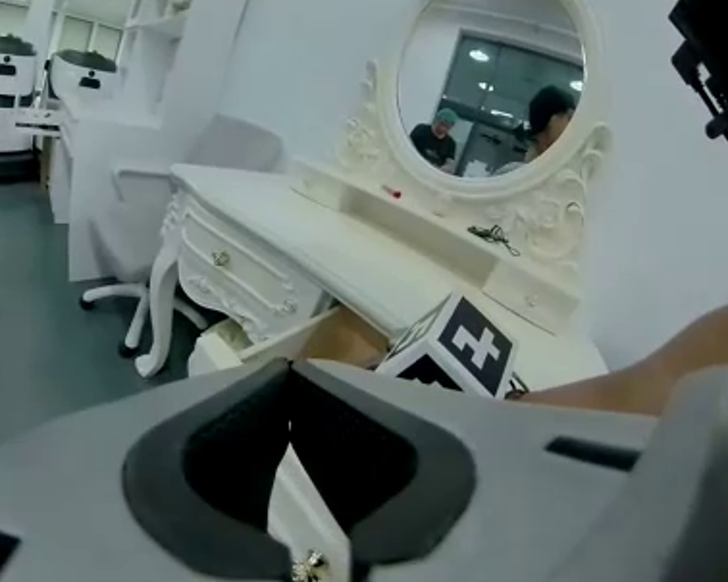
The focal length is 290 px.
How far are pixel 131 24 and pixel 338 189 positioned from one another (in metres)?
1.793

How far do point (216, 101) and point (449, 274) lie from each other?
1.172m

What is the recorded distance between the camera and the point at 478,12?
53.5 cm

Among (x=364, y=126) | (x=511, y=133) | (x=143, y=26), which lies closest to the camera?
(x=511, y=133)

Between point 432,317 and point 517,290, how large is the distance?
44.3 centimetres

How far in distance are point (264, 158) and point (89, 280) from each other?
39.54 inches

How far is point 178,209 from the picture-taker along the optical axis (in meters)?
0.540

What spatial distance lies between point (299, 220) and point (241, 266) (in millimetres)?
146

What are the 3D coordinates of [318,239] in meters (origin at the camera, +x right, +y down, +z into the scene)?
(-0.076, -0.087, 0.492)

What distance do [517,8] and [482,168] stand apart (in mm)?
421

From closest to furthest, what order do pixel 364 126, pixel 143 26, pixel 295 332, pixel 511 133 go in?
1. pixel 295 332
2. pixel 511 133
3. pixel 364 126
4. pixel 143 26

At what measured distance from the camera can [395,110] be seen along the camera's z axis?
2.229 feet

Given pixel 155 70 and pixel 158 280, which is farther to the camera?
pixel 155 70

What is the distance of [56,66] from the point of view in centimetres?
87.6

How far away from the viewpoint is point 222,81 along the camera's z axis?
93.3 cm

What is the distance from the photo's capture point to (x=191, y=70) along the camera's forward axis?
79.8 cm

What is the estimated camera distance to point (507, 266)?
22.25 inches

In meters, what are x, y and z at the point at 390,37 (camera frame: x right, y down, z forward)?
(0.115, -0.669, 0.617)

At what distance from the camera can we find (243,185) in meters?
0.600

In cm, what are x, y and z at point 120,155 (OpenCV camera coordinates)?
(-93.0, -49.6, 77.4)

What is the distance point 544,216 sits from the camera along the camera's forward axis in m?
0.601

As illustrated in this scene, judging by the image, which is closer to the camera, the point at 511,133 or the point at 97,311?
the point at 511,133

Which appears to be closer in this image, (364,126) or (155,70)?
(364,126)
